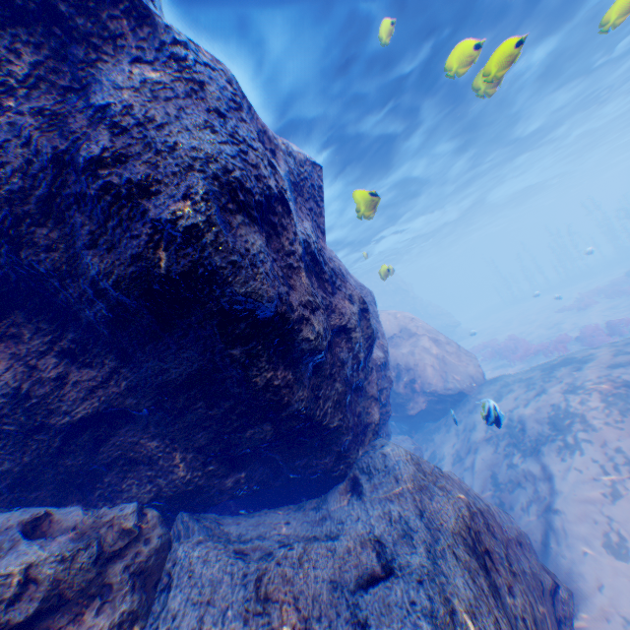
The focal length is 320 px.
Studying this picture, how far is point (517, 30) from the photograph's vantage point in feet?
36.4

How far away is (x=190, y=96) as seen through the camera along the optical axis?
288 centimetres

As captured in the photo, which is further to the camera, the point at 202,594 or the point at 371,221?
the point at 371,221

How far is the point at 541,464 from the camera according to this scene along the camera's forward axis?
279 inches

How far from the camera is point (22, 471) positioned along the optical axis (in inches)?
135

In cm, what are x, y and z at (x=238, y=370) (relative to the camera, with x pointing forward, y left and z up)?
(346, 84, -61)

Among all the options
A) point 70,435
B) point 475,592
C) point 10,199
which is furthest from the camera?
point 70,435

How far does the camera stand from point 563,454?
6.84 meters

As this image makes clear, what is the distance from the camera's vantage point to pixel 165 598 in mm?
3121

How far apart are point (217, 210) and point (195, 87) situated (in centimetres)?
132

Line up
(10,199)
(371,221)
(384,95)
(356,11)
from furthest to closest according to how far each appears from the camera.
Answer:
(371,221), (384,95), (356,11), (10,199)

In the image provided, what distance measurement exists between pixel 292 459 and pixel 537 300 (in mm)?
43785

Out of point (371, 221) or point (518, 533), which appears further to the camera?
point (371, 221)

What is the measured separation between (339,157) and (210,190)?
40.7ft

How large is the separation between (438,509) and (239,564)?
2384mm

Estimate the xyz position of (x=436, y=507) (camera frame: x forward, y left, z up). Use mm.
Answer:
(3879, -1497, -2370)

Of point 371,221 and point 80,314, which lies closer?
point 80,314

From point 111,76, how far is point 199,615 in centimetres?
493

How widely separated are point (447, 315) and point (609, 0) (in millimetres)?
31267

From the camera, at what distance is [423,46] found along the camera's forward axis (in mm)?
9875

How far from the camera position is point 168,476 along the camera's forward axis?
4.11 metres

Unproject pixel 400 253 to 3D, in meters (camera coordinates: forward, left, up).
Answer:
(39.84, -10.77, 7.78)

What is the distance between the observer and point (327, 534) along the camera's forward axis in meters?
3.95
